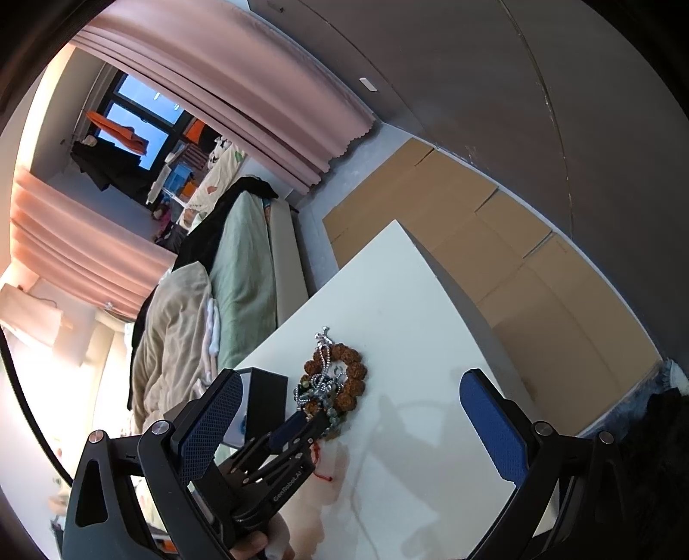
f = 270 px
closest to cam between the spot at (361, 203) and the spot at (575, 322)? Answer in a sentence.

Comparing the spot at (361, 203) with the spot at (575, 322), the nearer to the camera is the spot at (575, 322).

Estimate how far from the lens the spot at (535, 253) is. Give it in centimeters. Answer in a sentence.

The spot at (535, 253) has a depth from the camera of 57.2 centimeters.

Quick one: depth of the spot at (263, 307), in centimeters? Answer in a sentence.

The camera is separated from the spot at (263, 307) by 76.4 centimeters.

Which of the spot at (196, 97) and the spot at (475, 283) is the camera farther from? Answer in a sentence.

Comparing the spot at (475, 283) and the spot at (196, 97), the more distant object is the spot at (196, 97).

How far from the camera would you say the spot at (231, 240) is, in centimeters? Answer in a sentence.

Looking through the camera, the spot at (231, 240) is about 92.7 centimeters away.

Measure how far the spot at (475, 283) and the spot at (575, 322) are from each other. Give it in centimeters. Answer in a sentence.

From the spot at (475, 283) to the spot at (575, 322) it is 30.4 centimeters.

